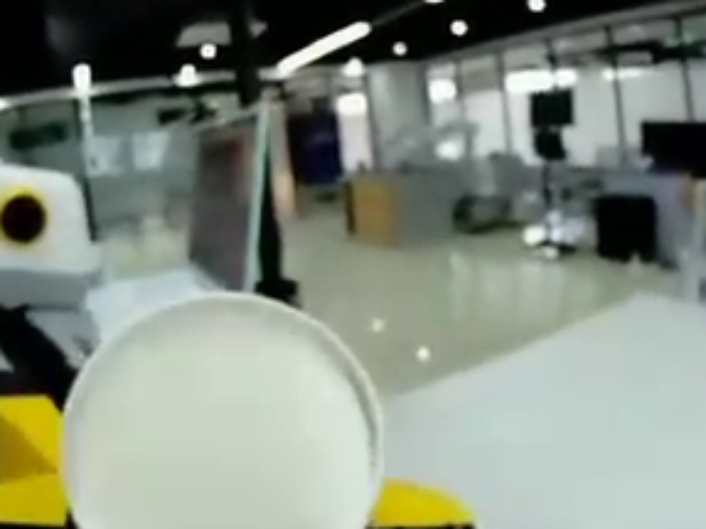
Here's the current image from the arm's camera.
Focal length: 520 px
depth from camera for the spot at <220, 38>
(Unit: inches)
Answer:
About 220.8 inches.
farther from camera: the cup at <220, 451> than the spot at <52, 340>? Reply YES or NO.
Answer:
NO.
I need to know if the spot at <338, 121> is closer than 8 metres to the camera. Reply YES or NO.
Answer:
YES.
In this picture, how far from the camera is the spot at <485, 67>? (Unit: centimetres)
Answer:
About 549.5 centimetres.
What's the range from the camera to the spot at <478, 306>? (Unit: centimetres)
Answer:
About 368.6 centimetres.
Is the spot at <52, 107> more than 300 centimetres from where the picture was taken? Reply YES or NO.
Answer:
YES.
